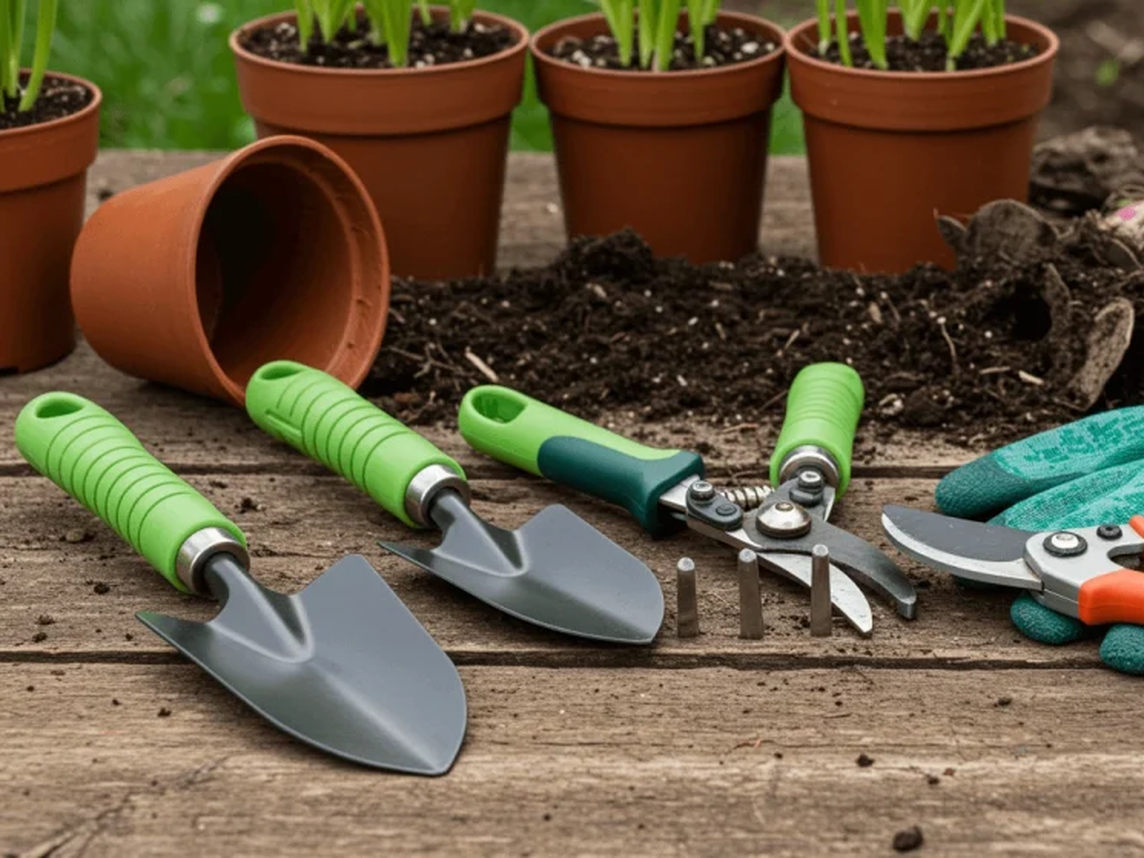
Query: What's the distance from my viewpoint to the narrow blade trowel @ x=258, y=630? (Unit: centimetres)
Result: Roughly 86.2 cm.
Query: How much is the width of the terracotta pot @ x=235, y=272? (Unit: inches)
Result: Close to 5.4 in.
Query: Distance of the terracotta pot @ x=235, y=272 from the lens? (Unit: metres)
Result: 1.138 m or so.
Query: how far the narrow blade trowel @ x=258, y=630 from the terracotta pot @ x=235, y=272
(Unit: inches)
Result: They're about 12.5 in apart.
